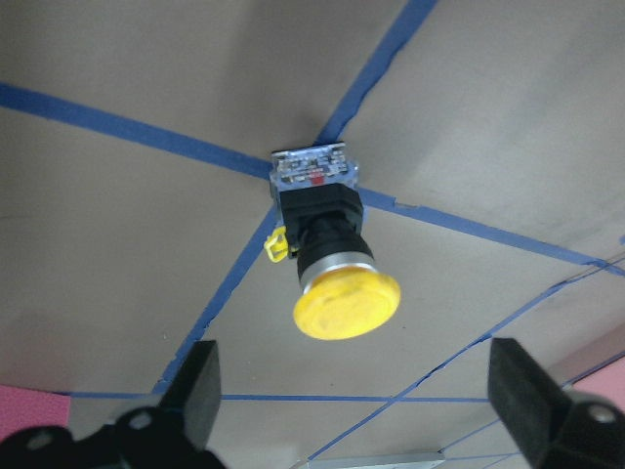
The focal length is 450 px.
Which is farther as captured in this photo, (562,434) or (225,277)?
(225,277)

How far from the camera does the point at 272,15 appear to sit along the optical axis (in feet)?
0.46

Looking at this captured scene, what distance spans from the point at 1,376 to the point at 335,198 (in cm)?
23.4

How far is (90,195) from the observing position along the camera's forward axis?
6.90 inches

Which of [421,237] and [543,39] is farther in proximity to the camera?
[421,237]

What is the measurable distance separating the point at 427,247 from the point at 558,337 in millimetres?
214

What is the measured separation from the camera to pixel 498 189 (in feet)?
0.72

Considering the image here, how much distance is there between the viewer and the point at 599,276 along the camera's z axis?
1.022 ft

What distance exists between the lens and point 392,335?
320 millimetres

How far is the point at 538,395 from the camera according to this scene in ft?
0.35

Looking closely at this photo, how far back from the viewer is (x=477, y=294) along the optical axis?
296 mm

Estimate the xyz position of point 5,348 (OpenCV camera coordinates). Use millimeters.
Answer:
(-168, 61, 244)

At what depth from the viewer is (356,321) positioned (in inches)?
6.16

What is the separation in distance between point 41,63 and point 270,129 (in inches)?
2.94

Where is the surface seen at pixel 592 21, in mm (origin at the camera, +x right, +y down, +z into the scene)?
(100, -77, 162)

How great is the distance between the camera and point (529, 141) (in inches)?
7.89

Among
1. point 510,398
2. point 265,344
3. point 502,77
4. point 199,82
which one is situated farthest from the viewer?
point 265,344

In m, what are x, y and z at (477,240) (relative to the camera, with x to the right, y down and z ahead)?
(0.089, 0.003, 0.250)

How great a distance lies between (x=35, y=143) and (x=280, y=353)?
20.1 centimetres

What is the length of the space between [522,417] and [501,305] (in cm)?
21.7

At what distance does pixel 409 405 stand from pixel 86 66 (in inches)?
16.19

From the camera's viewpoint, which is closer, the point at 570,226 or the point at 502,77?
the point at 502,77

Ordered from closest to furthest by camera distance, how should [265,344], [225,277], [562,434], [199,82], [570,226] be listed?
1. [562,434]
2. [199,82]
3. [225,277]
4. [570,226]
5. [265,344]
